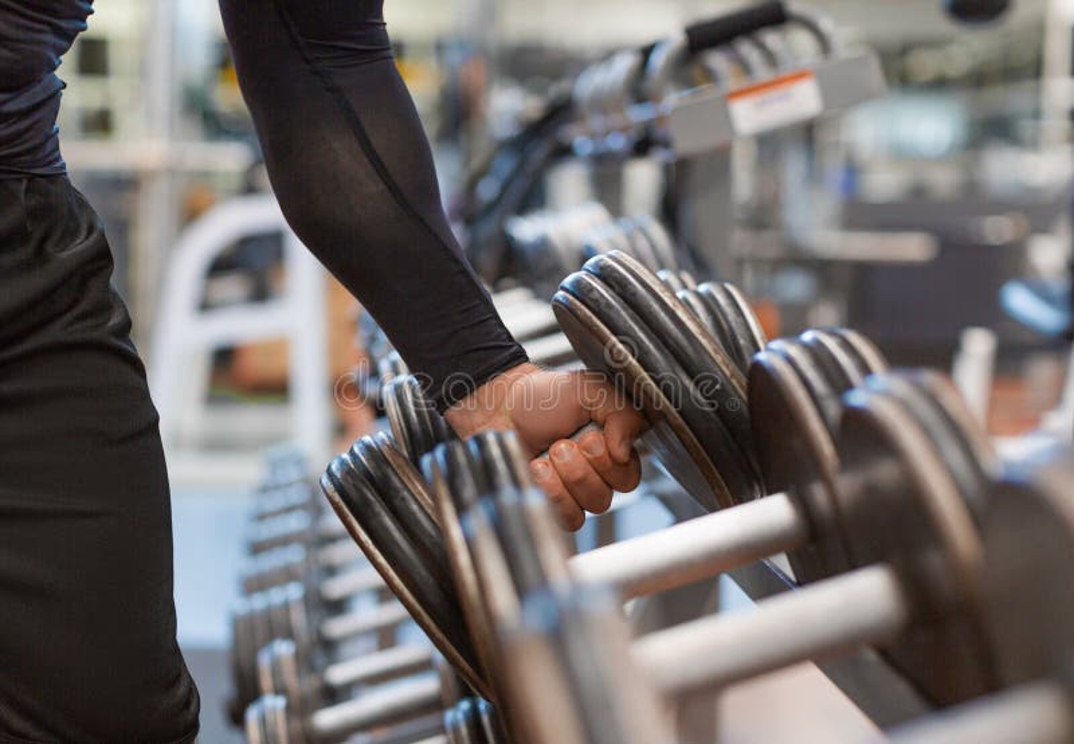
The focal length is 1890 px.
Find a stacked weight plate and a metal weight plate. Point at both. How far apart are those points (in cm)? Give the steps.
Stacked weight plate: pixel (402, 543), depth ≈ 124.3 cm
Metal weight plate: pixel (914, 539), depth ≈ 94.9 cm
Difference across the image ≈ 28.0 cm
Depth difference = 124.3 - 94.9 = 29.4 cm
Distance = √(difference across the image² + depth difference²) = √(28.0² + 29.4²) = 40.6 cm
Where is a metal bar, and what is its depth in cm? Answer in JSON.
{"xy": [776, 633], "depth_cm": 93.5}
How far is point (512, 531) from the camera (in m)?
0.922
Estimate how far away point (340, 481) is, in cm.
128.7
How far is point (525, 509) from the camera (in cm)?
92.5
